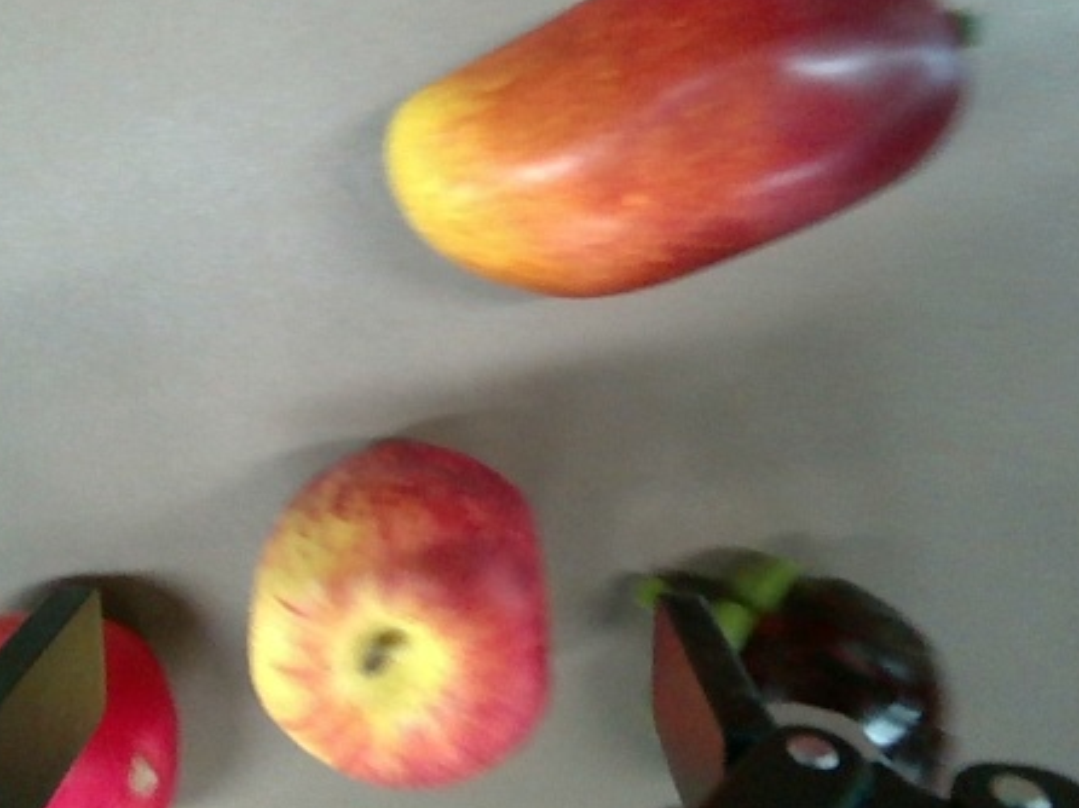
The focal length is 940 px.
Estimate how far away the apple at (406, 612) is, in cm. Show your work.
Physical span ≈ 6.4 cm
Edge pixels: (250, 612), (547, 612)
Span in pixels = 547 − 250 = 297 px
Distance = focal length × physical span ÷ span in pixels = 940 × 6.4 ÷ 297 = 20.3 cm
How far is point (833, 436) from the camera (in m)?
0.241
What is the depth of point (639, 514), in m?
0.249
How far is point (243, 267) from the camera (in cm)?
24.8
